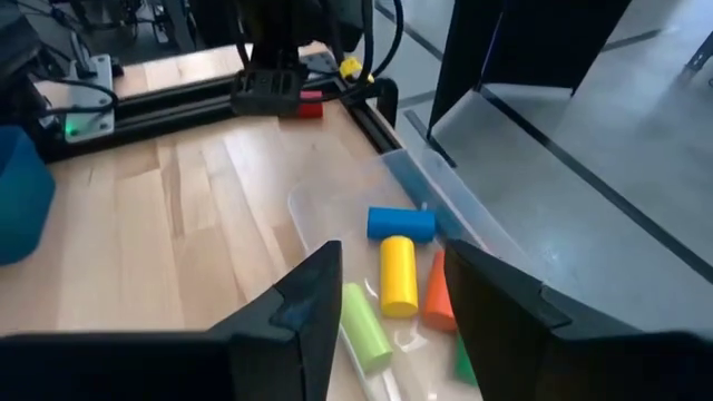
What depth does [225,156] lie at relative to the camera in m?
0.43

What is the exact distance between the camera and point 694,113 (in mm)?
1993

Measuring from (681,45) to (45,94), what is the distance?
3.51 meters

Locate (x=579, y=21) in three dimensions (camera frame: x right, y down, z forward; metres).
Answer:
(1.126, -0.896, 1.796)

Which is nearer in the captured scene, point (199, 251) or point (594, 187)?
point (199, 251)

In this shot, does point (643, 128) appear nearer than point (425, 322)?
No

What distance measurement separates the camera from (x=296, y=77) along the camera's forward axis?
1.020ft

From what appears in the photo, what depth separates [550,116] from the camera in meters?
1.95

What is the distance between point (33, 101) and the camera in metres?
0.39

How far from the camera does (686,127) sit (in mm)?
1910

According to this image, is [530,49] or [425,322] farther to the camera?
[530,49]

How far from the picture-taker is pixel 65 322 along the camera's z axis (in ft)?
0.98

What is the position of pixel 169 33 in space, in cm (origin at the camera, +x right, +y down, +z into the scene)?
(-97.6, -87.8, 189.3)

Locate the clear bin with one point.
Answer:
(429, 201)

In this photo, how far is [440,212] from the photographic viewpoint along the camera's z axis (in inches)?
13.27

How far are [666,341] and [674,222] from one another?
6.400 feet

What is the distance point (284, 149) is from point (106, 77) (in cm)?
27.9

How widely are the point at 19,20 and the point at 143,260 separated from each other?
25.6cm
